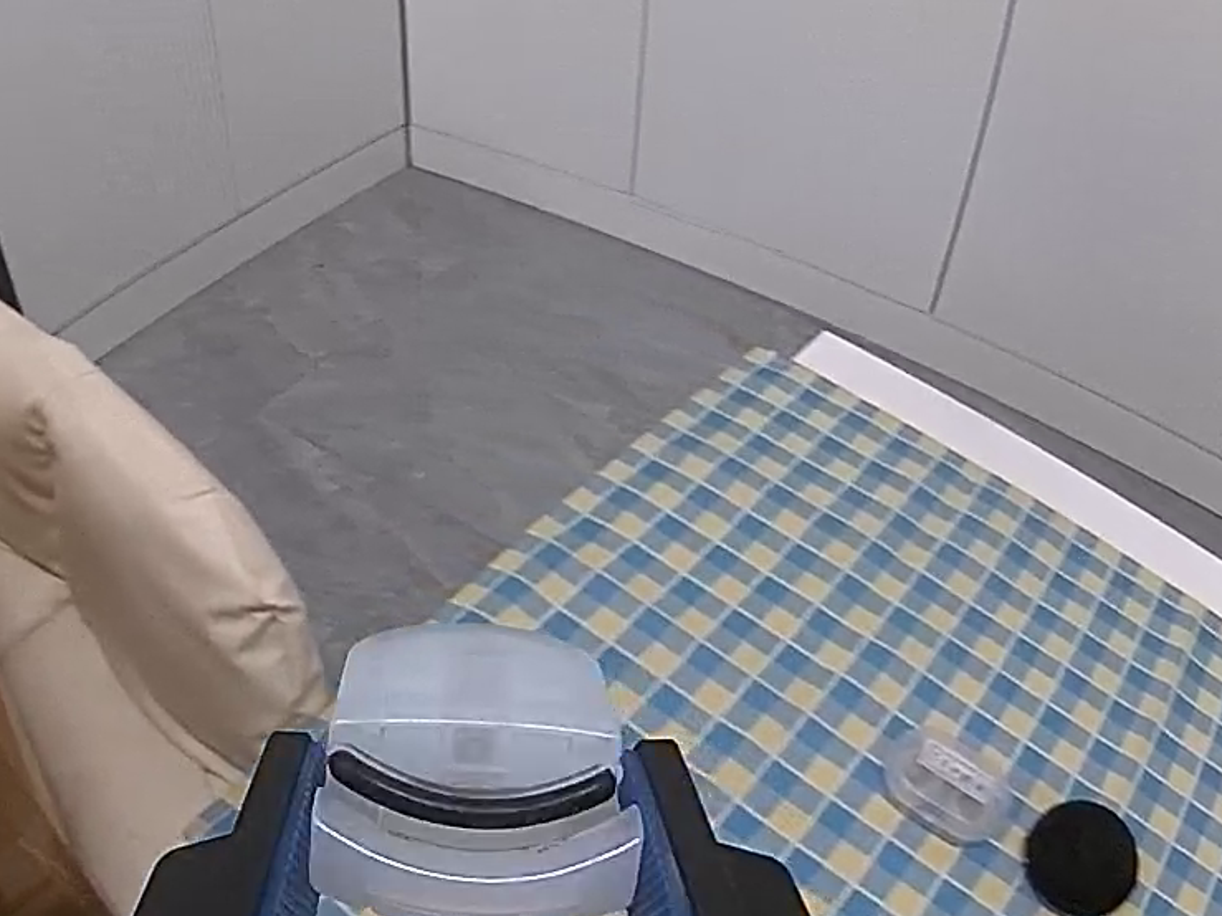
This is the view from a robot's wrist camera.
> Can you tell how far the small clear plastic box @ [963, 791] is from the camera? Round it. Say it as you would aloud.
Thirty-six centimetres.
